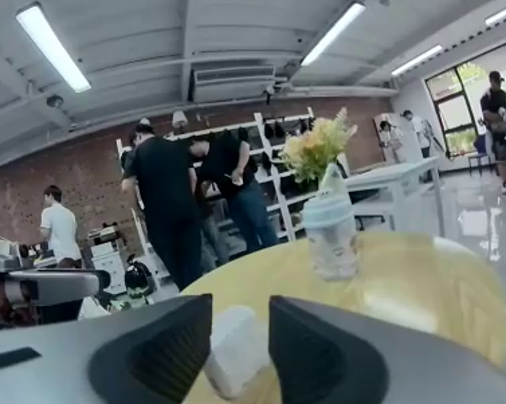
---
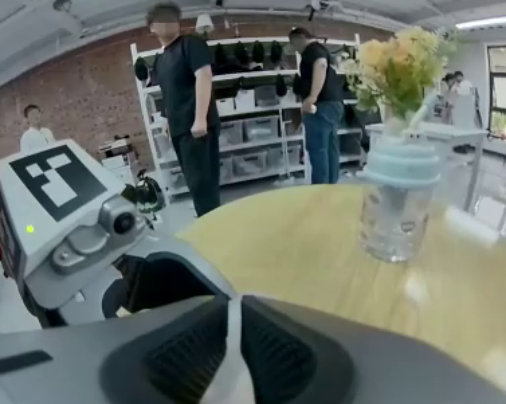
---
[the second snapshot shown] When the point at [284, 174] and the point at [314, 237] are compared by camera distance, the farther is the point at [284, 174].
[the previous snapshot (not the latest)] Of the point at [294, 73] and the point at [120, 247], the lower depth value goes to the point at [120, 247].
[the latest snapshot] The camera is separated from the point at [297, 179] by 9.1 ft.
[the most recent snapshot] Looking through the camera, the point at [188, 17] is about 7.1 ft away.
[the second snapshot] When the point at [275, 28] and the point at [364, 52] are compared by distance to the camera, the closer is the point at [364, 52].
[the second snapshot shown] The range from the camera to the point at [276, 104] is 7.8 ft.
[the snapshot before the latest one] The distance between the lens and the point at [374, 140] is 14.6 ft.
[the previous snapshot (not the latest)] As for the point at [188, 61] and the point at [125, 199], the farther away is the point at [125, 199].
